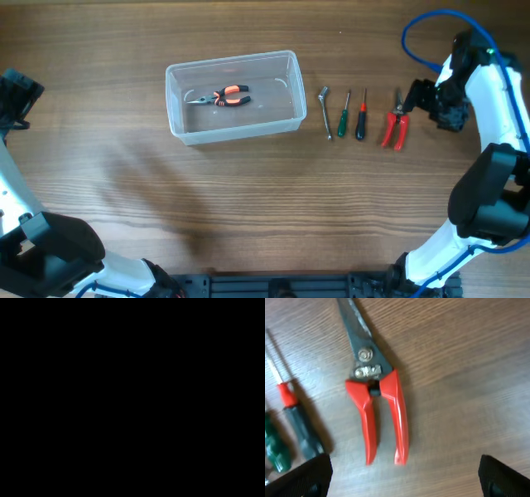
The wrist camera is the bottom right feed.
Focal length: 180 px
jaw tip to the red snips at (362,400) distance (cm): 8.5
